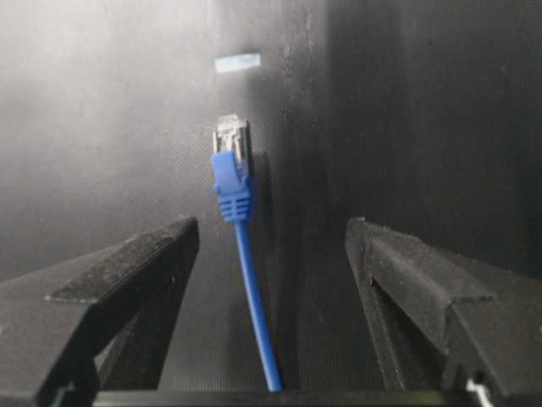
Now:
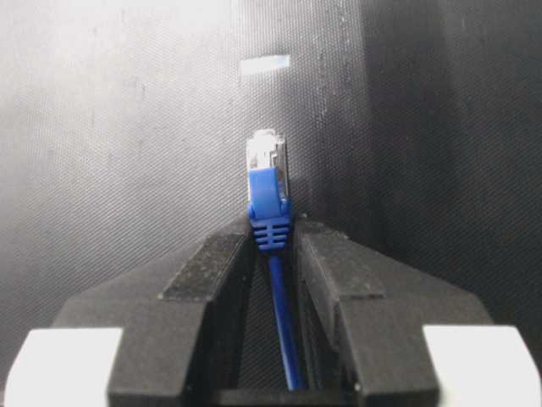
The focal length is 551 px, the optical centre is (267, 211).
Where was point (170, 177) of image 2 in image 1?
[153, 167]
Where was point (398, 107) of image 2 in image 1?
[355, 103]
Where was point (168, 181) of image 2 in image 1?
[151, 170]
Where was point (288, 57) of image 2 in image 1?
[258, 56]
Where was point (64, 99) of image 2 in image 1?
[55, 94]
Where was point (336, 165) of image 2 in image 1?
[300, 156]
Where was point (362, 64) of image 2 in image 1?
[324, 63]
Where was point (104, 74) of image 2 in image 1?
[90, 70]
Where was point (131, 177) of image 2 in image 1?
[118, 167]
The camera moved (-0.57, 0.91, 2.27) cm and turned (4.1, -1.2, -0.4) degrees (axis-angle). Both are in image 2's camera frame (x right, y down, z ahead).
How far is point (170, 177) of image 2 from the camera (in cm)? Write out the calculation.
Match in image 1: (153, 167)
Lens distortion: small
With the camera's turn undone = (153, 167) rotated by (-4.1, 1.2, 0.4) degrees = (166, 206)
Shift in y = 206 − 177 = 29 px
Pixels from centre = 206 − 211 = -5 px
Depth = (focal length × move down − pixels from centre × move ahead) / shift = (551 × 0.91 − (-5) × 2.27) / 29 = (501.41 − (-11.35)) / 29 = 512.76 / 29 = 17.7 cm
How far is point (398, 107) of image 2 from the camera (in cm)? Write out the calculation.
Match in image 1: (355, 103)
Lens distortion: small
With the camera's turn undone = (355, 103) rotated by (-4.1, 1.2, 0.4) degrees = (366, 144)
Shift in y = 144 − 107 = 37 px
Pixels from centre = 144 − 211 = -67 px
Depth = (focal length × move down − pixels from centre × move ahead) / shift = (551 × 0.91 − (-67) × 2.27) / 37 = (501.41 − (-152.09)) / 37 = 653.5 / 37 = 17.7 cm
